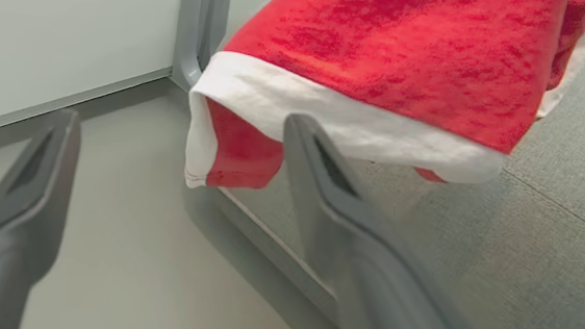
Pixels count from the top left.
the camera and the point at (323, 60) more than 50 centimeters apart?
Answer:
No.
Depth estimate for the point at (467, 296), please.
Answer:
The distance between the lens and the point at (467, 296) is 0.472 meters.
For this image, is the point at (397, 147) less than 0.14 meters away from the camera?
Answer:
No.
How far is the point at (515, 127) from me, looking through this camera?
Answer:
In this image, the depth of the point at (515, 127) is roughly 0.218 meters.
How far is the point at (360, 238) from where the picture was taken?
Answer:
The depth of the point at (360, 238) is 0.083 meters.
